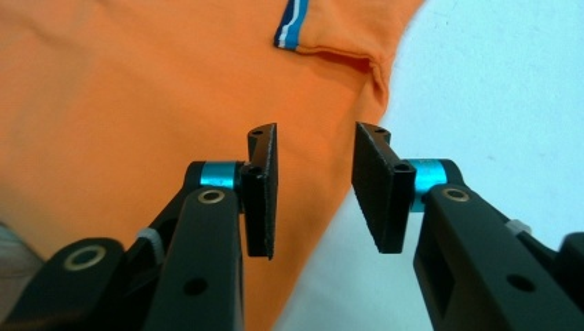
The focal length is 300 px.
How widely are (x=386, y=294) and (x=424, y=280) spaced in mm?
55

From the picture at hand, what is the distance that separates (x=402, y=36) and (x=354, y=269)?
0.167 meters

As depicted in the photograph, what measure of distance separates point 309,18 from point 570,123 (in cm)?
17.0

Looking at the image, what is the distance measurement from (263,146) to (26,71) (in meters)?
0.200

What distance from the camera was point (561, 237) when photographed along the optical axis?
0.452 ft

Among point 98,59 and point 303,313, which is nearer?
point 303,313

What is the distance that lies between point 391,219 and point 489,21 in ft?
0.711

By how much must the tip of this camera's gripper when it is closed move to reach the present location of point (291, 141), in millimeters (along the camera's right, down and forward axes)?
(-9, -20, 52)

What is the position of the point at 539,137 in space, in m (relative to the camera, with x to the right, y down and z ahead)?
(0.138, -0.016, 0.166)

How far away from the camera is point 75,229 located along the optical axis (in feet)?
0.457

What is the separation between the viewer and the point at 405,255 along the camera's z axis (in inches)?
5.29

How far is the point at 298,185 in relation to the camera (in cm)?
15.2

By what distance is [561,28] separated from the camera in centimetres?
21.4

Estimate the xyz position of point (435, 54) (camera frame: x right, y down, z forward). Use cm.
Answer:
(9.8, -7.5, 20.2)

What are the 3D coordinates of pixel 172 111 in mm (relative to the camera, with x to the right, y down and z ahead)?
(-69, -31, 174)

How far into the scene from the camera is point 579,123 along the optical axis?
17.0 cm

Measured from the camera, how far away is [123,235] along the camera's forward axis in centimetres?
13.9

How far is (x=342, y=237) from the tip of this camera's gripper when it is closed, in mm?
41

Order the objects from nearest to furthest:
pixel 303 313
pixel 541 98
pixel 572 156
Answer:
pixel 303 313, pixel 572 156, pixel 541 98

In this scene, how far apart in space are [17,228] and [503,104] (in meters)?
0.272

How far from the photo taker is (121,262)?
5.7 centimetres

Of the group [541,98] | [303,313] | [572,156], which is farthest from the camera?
[541,98]

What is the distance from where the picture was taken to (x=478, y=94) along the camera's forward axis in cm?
18.3

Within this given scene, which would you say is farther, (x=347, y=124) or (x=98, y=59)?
(x=98, y=59)

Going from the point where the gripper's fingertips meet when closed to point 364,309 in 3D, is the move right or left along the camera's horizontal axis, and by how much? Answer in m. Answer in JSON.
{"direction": "right", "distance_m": 0.021}

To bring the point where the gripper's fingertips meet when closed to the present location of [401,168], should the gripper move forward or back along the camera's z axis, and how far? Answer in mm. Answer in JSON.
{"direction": "back", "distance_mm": 30}

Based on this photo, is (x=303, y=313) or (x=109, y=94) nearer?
(x=303, y=313)
